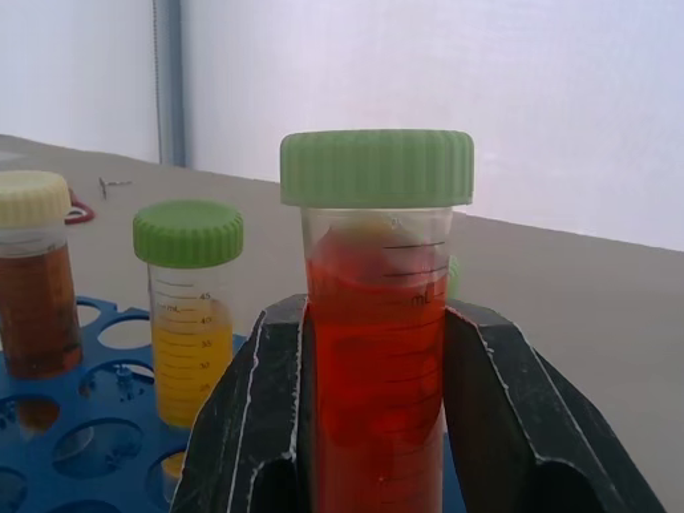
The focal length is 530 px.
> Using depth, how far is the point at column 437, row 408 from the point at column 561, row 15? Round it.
Roughly 77 cm.
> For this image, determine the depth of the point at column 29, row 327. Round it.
Somewhere near 17 cm.
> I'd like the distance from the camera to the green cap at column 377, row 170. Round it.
8 cm, roughly.
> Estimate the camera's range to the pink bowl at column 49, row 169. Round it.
No pink bowl in view, so I can't say.
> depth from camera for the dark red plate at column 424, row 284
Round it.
I can't tell, because I don't see any dark red plate.
